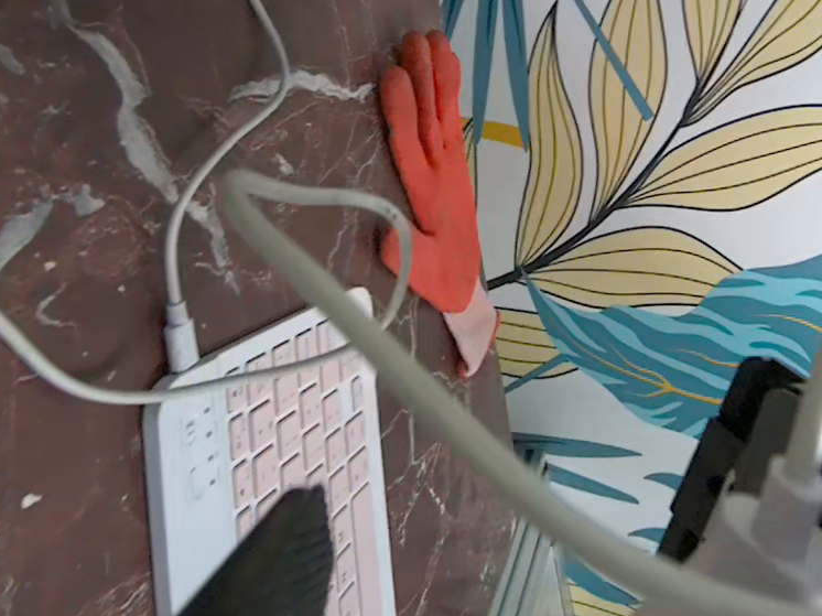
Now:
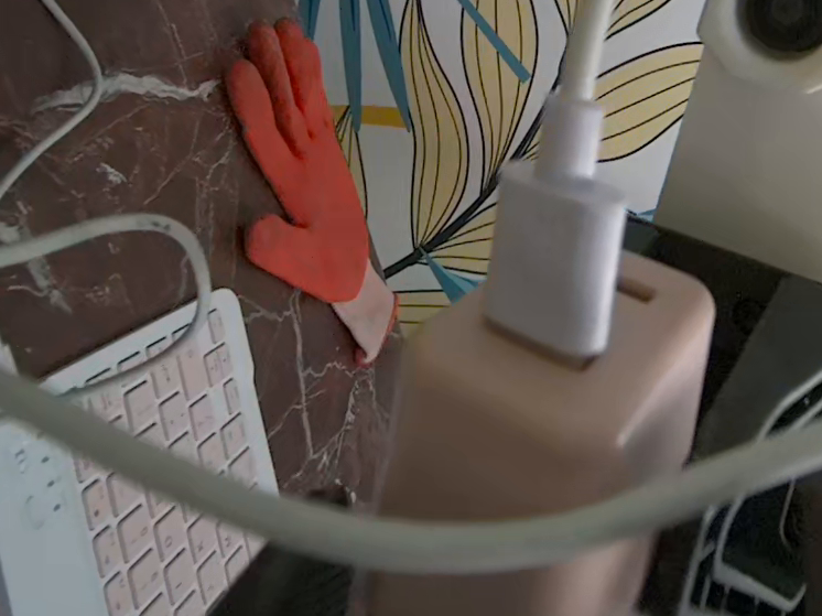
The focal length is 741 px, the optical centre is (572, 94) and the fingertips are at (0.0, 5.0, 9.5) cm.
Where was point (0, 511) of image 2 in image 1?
[170, 478]
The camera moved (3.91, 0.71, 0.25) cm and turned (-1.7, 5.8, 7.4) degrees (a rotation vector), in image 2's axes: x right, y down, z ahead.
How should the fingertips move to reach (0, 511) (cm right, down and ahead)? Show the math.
Match in image 1: (170, 478)
Lens distortion: small
Without the rotation = (170, 478) rotated by (1.7, -5.8, -7.4) degrees = (130, 527)
Shift in x = 130 - 0 = 130 px
Pixels from centre = 130 - 572 = -442 px
Depth = (focal length * move right - pixels from centre * move ahead) / shift = (741 * 3.91 - (-442) * 0.25) / 130 = (2897.31 - (-110.5)) / 130 = 3007.81 / 130 = 23.1 cm
Right of the camera: about -17.9 cm
Down from the camera: about 12.2 cm
Offset = (right, down, depth) - fingertips = (-17.9, 12.2, 23.1) - (0.0, 5.0, 9.5) = (-17.9, 7.2, 13.6) cm
Between the fingers? no
